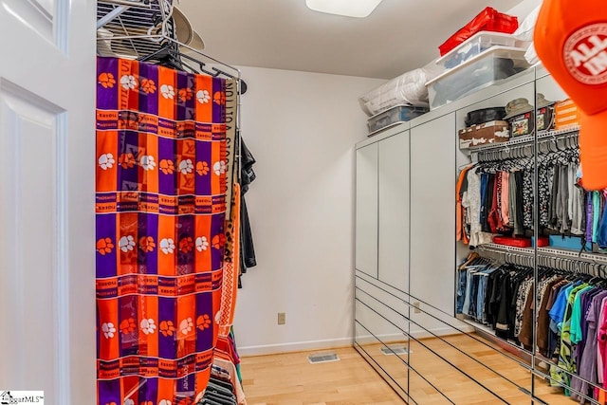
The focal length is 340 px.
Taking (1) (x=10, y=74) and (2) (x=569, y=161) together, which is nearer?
(1) (x=10, y=74)

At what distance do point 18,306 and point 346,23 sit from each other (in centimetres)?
234

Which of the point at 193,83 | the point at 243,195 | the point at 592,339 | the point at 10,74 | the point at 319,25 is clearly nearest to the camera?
the point at 10,74

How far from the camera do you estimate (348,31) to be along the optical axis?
93.9 inches

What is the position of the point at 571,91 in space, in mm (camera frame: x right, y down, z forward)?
(508, -211, 640)

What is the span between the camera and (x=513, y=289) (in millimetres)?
1586

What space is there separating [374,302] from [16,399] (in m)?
2.87

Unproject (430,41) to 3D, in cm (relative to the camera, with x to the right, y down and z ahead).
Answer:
(95, -121, 254)

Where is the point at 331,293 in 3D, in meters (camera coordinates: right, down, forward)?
(0.27, 0.89, 3.31)

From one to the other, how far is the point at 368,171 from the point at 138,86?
7.85 ft

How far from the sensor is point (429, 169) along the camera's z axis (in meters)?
2.20

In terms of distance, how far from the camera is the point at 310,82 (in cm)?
324

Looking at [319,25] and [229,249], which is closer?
[229,249]

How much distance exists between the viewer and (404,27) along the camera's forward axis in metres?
2.33

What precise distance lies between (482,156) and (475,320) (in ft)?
2.88

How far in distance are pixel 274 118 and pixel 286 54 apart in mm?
585

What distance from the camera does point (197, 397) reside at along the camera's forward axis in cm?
101

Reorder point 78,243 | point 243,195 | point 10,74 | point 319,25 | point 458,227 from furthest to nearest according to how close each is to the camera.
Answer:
point 243,195 > point 319,25 > point 458,227 > point 78,243 > point 10,74

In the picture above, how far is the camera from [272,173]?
10.4 ft

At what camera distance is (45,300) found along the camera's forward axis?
0.56 m

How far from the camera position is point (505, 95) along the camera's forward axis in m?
1.60

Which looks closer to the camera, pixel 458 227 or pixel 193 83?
pixel 193 83

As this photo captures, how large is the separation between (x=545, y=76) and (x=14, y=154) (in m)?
1.68
